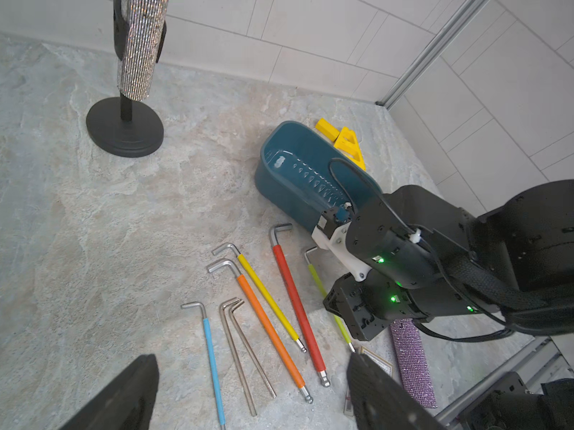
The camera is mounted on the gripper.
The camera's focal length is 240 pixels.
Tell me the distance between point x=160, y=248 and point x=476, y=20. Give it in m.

0.874

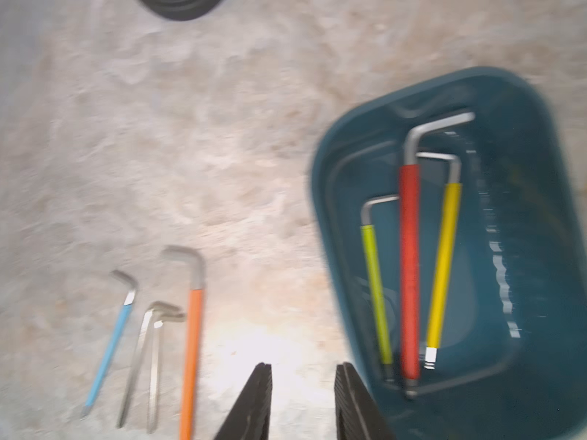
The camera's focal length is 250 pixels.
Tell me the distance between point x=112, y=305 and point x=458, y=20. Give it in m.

0.414

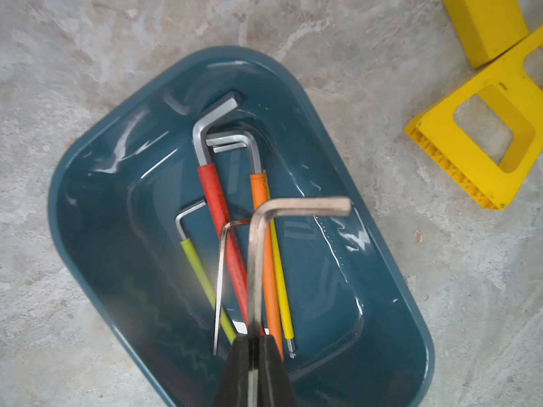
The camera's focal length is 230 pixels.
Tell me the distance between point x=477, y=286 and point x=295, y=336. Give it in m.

0.168

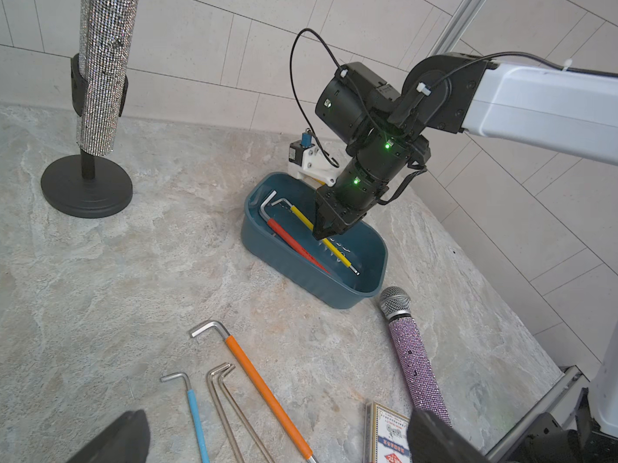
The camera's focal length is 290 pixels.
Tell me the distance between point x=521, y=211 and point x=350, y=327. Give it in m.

0.512

